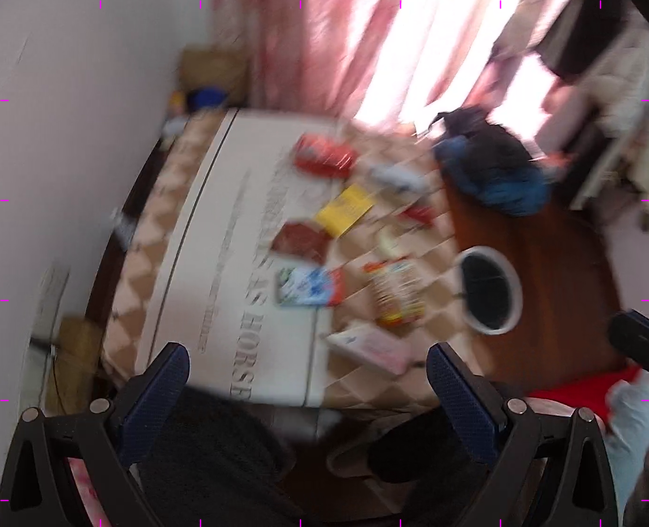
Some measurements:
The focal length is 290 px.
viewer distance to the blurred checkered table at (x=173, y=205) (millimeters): 430
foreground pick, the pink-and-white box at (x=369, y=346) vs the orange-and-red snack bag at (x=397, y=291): pink-and-white box
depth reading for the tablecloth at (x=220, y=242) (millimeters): 415
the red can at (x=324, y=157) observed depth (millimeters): 458
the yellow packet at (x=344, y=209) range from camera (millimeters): 467
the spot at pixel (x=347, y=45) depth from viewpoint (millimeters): 822
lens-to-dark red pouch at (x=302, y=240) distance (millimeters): 422
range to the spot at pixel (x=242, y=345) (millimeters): 355
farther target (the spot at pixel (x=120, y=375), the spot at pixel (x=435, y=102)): spot at pixel (x=435, y=102)
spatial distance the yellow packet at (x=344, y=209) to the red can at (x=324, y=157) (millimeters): 95
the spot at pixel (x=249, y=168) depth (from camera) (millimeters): 491
